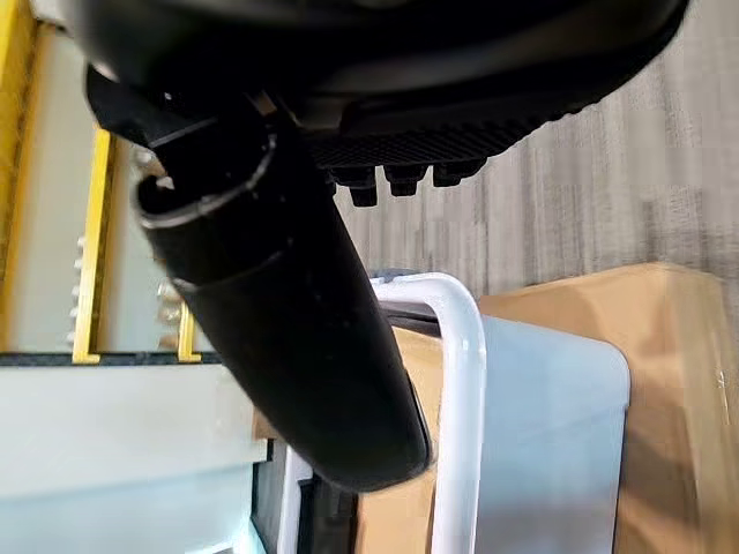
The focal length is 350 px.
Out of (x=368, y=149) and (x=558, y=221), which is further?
(x=558, y=221)

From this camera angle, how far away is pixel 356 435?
3.15 inches

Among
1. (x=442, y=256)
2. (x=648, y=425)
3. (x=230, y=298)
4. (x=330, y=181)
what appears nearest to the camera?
(x=230, y=298)

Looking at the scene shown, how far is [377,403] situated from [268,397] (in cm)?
2.4

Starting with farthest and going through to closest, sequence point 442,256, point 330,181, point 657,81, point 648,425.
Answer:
point 442,256, point 657,81, point 648,425, point 330,181

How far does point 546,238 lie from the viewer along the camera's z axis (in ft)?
2.232

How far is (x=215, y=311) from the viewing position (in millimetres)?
56

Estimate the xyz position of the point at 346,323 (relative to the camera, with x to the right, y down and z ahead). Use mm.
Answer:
(-4, 7, 70)

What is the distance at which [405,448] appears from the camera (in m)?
0.091

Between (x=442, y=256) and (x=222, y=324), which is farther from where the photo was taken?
(x=442, y=256)

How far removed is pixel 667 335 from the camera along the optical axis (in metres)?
0.386

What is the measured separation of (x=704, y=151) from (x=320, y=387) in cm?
66.4

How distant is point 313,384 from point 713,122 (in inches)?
26.79

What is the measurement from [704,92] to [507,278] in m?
0.411

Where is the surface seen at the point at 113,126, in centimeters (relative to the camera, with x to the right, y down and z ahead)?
(-3.8, -2.4, 5.1)

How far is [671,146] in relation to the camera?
51.3 centimetres

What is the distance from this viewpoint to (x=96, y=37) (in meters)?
0.043

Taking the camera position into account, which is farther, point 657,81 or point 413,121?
point 657,81

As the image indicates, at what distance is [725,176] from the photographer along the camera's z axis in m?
0.456

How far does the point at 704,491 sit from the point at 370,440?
0.461m

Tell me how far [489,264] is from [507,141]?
2.512 ft

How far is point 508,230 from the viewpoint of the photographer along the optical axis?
2.474 feet

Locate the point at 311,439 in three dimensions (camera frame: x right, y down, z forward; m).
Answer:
(-0.013, 0.034, 0.078)
